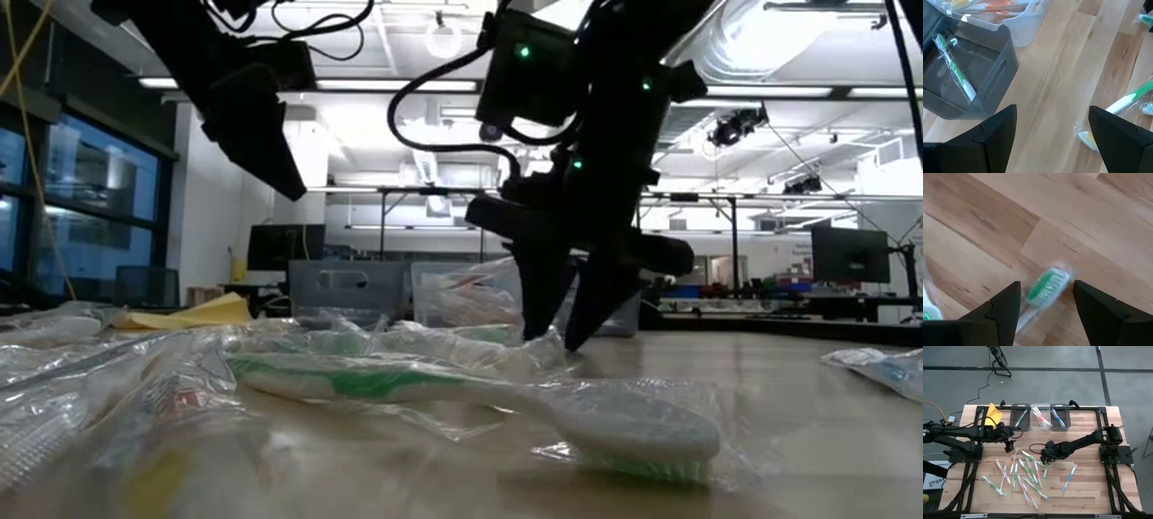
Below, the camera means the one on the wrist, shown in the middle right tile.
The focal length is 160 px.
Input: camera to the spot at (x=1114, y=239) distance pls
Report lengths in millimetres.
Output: 108
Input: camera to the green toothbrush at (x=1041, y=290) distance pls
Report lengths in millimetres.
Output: 106
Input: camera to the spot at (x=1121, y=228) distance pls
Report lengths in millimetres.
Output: 108
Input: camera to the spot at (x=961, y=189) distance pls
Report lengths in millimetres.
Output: 118
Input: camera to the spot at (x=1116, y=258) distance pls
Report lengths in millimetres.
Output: 108
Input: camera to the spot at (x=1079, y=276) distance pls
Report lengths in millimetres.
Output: 110
